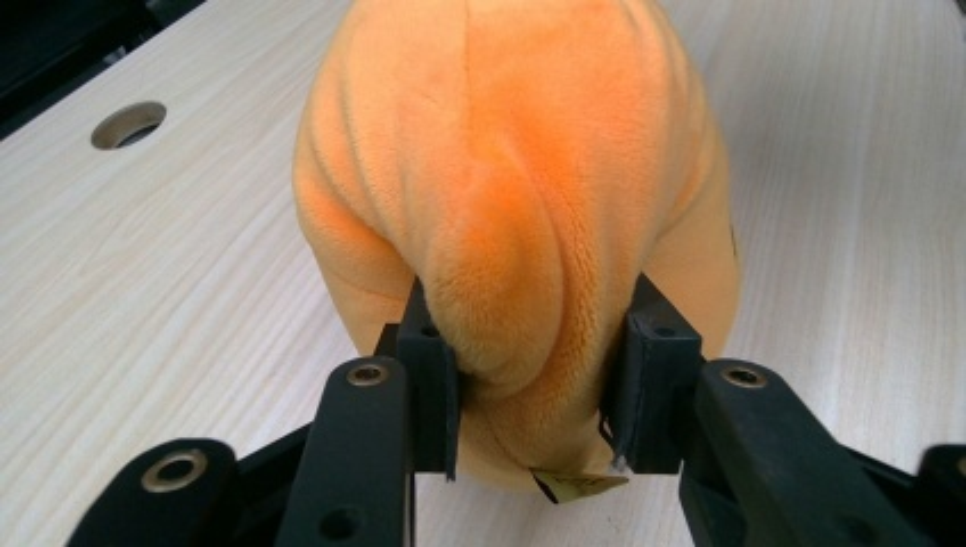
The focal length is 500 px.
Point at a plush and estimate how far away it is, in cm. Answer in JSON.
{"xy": [511, 176], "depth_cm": 7.5}
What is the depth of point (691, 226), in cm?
10.6
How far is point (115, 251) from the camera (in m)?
0.252
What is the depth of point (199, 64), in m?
0.359
